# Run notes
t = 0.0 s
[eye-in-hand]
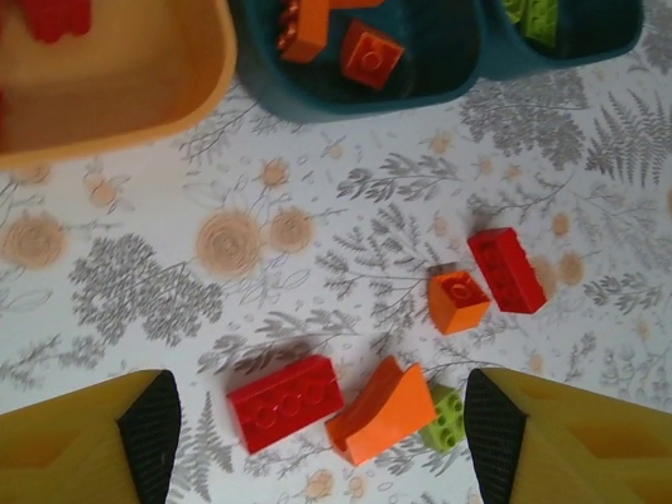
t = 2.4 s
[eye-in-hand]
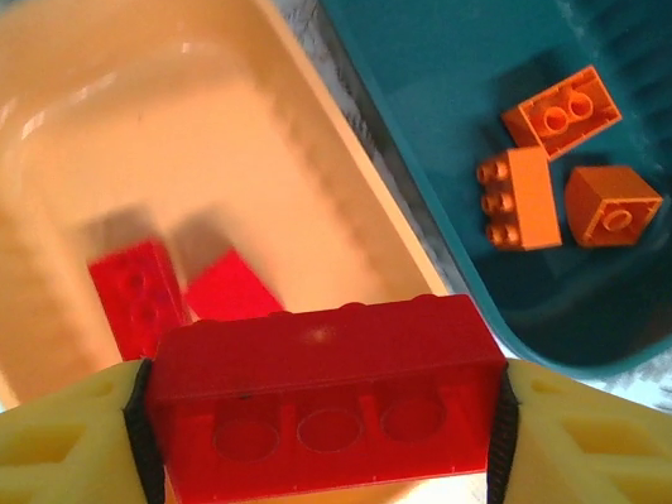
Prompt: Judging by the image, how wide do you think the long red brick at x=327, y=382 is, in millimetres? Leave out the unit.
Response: 31

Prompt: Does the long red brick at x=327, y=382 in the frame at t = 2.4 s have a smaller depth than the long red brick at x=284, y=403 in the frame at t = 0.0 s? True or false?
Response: true

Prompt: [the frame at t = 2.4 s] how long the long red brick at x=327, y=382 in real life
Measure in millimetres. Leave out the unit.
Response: 58

